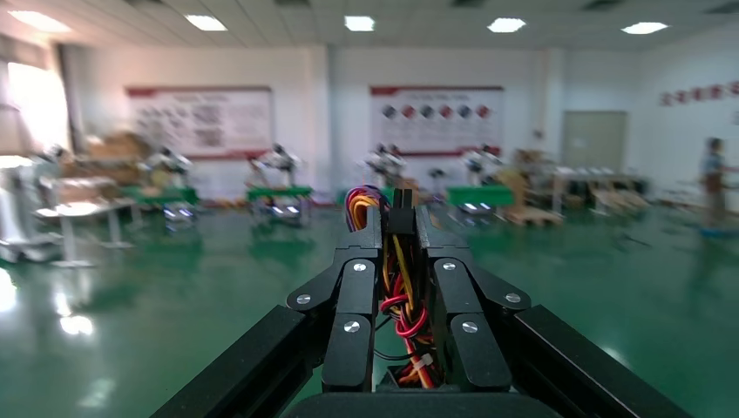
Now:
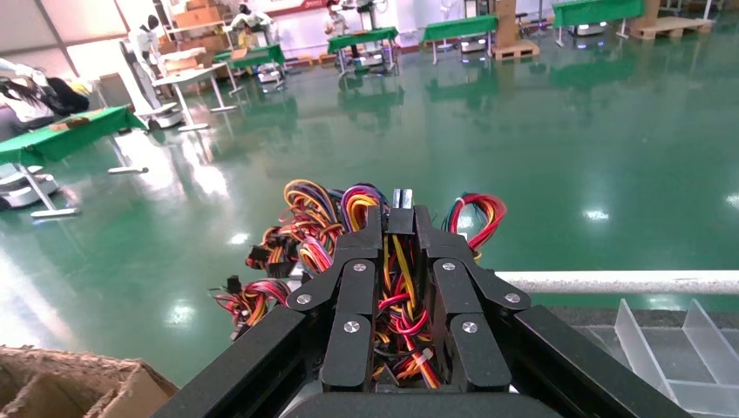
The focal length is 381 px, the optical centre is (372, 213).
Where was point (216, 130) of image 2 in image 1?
[102, 267]
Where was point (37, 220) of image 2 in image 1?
out of view
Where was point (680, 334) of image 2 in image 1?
out of view
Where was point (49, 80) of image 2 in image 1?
out of view
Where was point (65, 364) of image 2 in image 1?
out of view
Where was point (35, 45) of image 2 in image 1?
out of view
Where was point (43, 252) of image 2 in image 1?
out of view
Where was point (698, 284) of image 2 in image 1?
out of view
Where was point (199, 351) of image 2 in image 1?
out of view
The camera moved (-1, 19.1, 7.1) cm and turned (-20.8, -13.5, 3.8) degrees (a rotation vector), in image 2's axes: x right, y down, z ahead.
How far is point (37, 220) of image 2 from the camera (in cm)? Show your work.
Same point in image 1: out of view, so can't triangulate
Depth by eye ≈ 345.9 cm
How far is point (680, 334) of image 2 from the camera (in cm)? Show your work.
Same point in image 1: out of view, so can't triangulate
Depth by eye ≈ 47.3 cm
